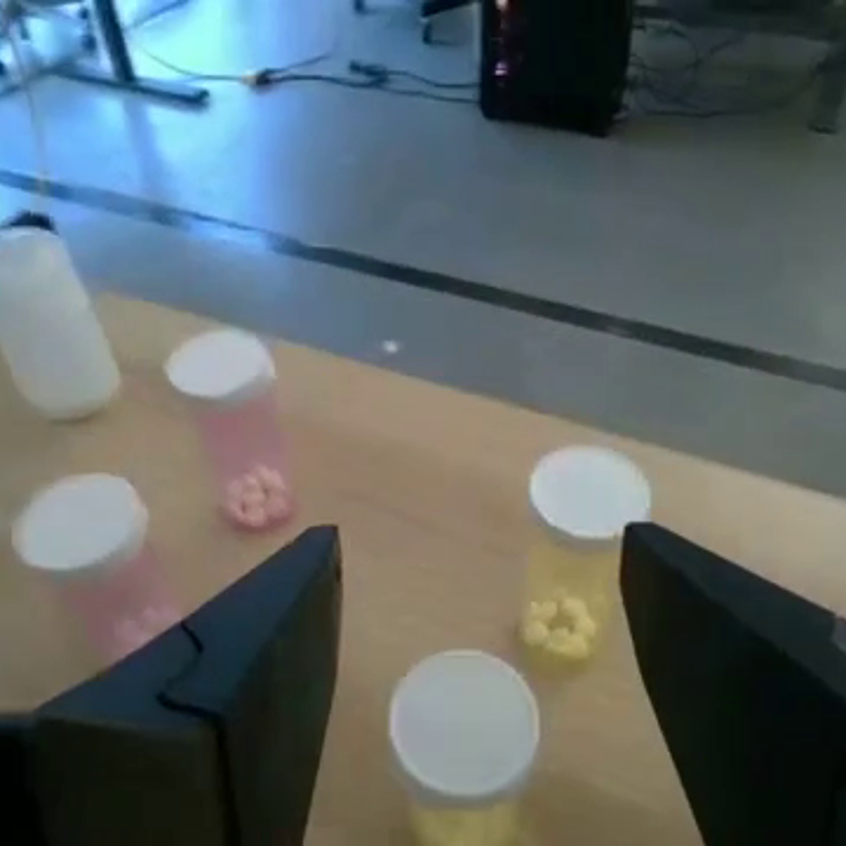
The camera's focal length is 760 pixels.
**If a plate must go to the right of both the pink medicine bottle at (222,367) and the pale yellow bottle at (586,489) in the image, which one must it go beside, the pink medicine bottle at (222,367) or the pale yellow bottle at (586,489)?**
The pale yellow bottle

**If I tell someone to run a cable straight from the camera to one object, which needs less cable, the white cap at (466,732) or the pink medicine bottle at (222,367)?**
The white cap

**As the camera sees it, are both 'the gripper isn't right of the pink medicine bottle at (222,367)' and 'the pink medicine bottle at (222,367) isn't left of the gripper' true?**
No

